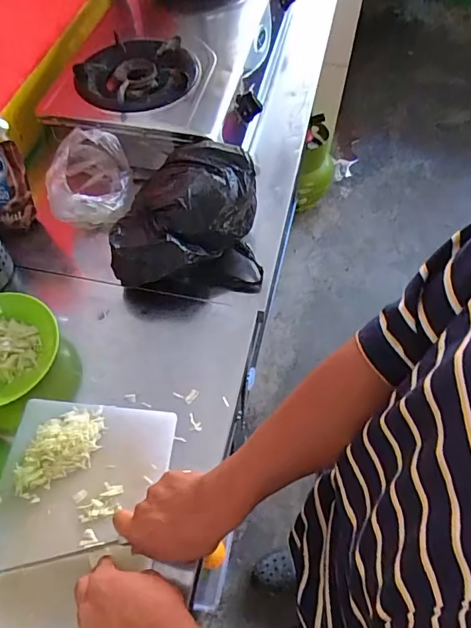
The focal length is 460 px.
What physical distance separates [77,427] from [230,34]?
93.4cm

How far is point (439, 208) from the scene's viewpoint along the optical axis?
1.912 m

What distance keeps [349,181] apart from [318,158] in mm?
273

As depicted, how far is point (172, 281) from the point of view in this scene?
71.4cm

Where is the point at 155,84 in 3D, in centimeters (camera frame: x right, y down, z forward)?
(-14.5, -41.2, 84.3)

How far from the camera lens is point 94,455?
1.887 ft

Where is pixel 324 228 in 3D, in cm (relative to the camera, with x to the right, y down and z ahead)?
(33.9, -32.6, 179.0)

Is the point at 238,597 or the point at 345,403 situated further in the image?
the point at 238,597

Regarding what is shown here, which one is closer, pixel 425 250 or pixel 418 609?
pixel 418 609

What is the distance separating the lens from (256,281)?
72.3 cm

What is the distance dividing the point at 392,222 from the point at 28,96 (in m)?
1.418

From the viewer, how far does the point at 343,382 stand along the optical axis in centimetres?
40.3

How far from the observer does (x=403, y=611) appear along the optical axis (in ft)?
0.911

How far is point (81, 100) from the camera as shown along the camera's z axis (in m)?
0.758

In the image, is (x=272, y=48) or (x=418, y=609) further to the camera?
(x=272, y=48)

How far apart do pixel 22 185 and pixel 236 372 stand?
44.6 cm

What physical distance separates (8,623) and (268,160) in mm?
900

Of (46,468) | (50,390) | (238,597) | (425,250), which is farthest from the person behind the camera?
(425,250)

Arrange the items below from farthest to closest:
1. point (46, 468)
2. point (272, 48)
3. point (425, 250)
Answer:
point (425, 250), point (272, 48), point (46, 468)

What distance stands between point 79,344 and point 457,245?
1.646 feet

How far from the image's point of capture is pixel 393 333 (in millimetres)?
383

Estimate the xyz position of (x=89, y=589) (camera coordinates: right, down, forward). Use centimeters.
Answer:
(-13.8, 26.0, 41.9)

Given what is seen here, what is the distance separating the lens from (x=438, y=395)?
291 millimetres
